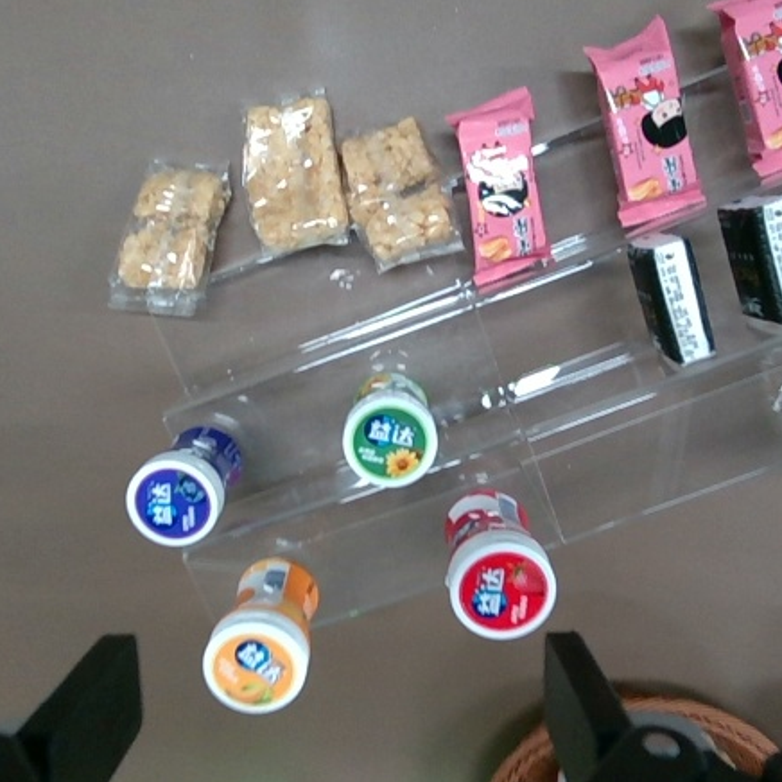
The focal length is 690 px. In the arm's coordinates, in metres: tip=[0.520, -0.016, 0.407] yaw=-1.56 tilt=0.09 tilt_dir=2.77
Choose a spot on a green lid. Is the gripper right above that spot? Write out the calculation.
Green lid: at (390, 431)
Where the gripper would land: (390, 404)
Gap right in the picture: about -0.001 m
Gap up in the picture: about -0.016 m
Picture right, in the arm's axes = (cos(yaw), sin(yaw)) = (cos(-1.56), sin(-1.56)) = (0.011, -1.000)
Picture up, in the arm's axes = (-sin(yaw), cos(yaw)) = (1.000, 0.011)
Move = gap right * picture right + gap up * picture up = -0.001 * (0.011, -1.000) + (-0.016) * (1.000, 0.011) = (-0.016, 0.001) m
New position = tip + move = (0.520, -0.016) + (-0.016, 0.001) = (0.504, -0.015) m
Distance to move = sqrt((-0.016)^2 + 0.001^2) = 0.016 m
Lined up (within 0.02 m)? 0.016 < 0.02, so yes
